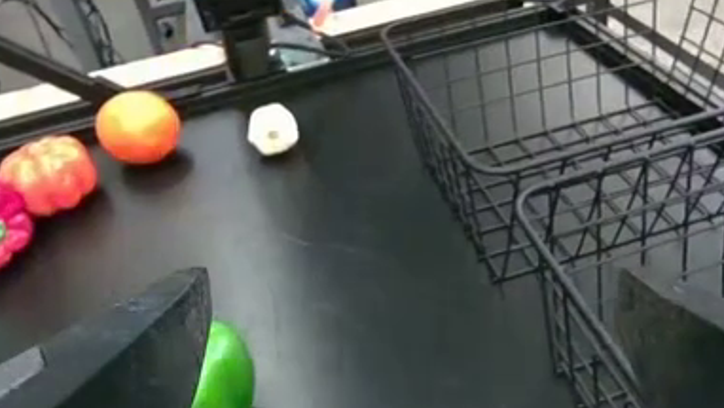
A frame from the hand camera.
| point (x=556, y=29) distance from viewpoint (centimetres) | 72.2 |
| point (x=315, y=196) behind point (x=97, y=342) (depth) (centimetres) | 46.6 |
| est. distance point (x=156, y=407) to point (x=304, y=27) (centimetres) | 70.5 |
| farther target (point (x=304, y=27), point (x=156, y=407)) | point (x=304, y=27) |
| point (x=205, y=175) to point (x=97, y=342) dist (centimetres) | 53.3 |
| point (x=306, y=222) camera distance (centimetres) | 51.5 |
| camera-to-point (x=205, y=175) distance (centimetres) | 59.4 |
